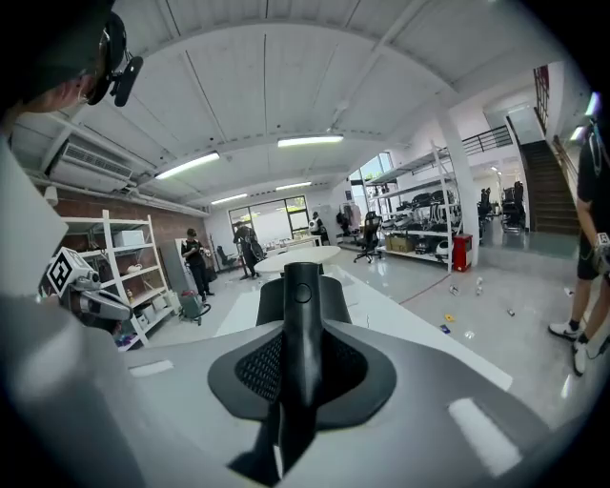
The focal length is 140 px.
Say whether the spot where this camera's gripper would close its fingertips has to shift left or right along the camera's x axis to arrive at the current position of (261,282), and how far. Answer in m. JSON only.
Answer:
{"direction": "left", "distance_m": 1.051}

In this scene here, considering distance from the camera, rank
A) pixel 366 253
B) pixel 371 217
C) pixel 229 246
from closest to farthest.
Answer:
pixel 371 217
pixel 366 253
pixel 229 246

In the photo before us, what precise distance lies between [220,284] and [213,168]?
3136 mm

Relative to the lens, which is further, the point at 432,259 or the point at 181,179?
the point at 181,179

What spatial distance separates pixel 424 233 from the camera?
2.006 m

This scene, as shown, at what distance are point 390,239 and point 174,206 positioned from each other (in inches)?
217.57

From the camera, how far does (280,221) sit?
5.186 meters

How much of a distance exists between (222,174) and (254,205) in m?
1.903

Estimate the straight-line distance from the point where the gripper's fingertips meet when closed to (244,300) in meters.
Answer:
0.655

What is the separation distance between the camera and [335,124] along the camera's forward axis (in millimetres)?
2104

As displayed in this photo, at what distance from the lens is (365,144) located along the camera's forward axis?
9.815 ft

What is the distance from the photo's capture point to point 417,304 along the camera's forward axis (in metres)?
1.324

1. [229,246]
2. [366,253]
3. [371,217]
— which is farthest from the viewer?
[229,246]

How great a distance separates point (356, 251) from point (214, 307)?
399.1 cm

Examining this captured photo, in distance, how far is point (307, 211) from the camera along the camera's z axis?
17.450 ft

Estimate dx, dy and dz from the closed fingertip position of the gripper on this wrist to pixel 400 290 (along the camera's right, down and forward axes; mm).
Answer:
(1301, 508, 1609)

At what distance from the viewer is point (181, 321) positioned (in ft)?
6.274

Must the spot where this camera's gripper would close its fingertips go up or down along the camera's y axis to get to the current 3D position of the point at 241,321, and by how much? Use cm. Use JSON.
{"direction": "down", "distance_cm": 21.7}

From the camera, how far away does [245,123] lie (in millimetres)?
1722

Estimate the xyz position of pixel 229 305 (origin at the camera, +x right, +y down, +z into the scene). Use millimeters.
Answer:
(-1415, 1049, 2397)

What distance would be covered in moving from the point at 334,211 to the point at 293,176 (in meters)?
2.193

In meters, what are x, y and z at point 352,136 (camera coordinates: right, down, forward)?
(0.968, -2.332, 2.476)

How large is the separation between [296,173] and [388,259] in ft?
11.397

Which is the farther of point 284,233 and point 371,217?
point 284,233

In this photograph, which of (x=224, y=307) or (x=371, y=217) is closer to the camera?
(x=224, y=307)

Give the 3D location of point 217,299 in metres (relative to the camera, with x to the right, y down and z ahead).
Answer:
(-1.903, 1.103, 2.756)

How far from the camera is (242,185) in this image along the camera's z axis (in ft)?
12.575
